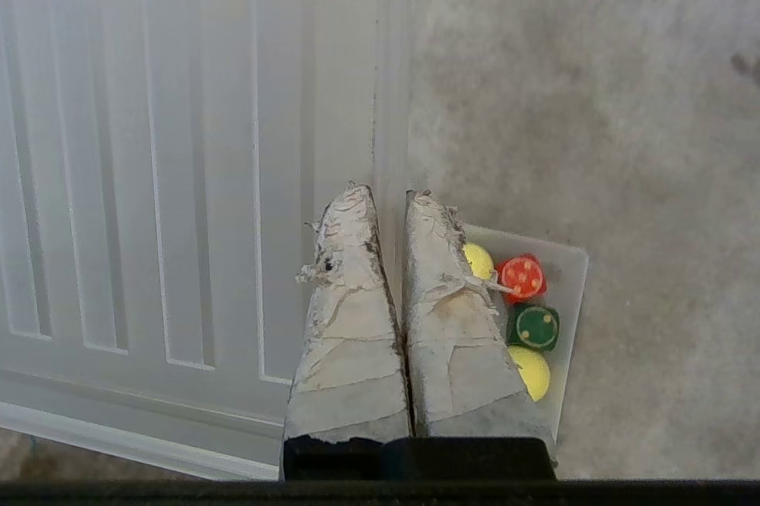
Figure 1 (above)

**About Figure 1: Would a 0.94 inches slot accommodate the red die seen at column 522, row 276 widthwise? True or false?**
false

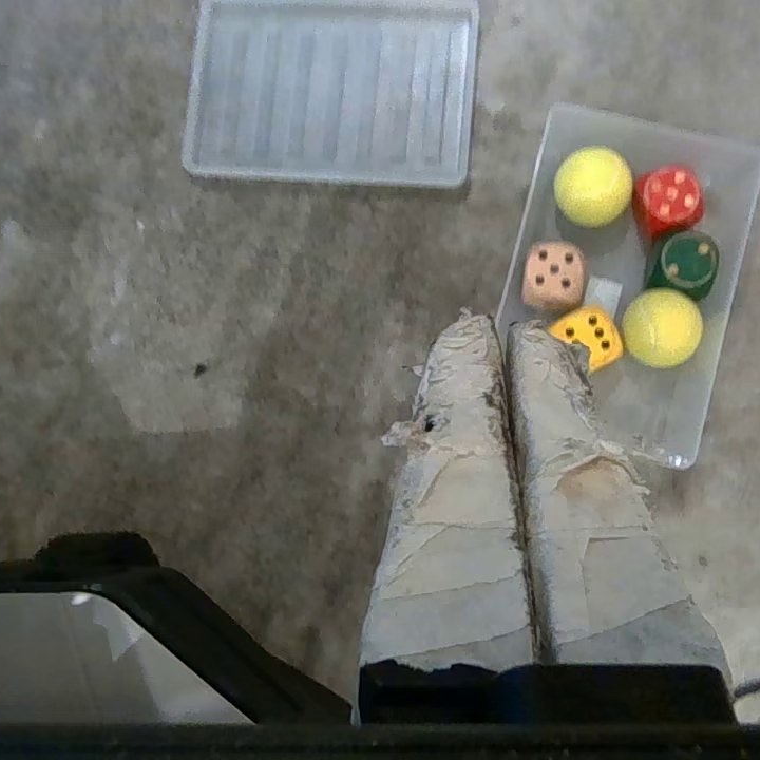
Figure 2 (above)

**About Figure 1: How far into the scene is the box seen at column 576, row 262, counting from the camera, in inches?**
21.7

